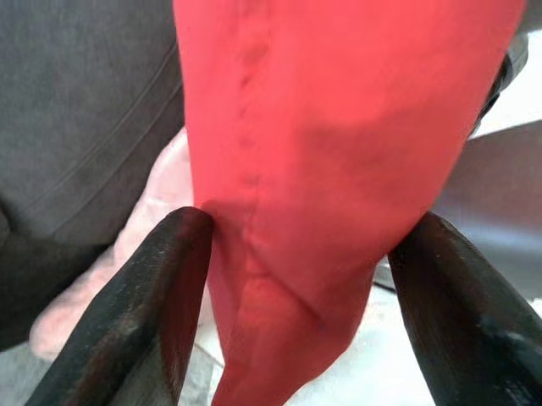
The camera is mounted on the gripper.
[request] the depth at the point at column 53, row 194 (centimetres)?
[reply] About 36.5 centimetres from the camera.
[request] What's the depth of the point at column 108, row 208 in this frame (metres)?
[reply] The camera is 0.432 metres from the point at column 108, row 208.
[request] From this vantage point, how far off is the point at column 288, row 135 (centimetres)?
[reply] It's 6.6 centimetres away.
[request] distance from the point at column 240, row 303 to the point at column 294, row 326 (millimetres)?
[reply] My estimate is 15 millimetres.
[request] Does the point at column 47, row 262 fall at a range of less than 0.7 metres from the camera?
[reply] yep
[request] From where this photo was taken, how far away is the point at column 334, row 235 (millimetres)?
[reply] That's 71 millimetres.
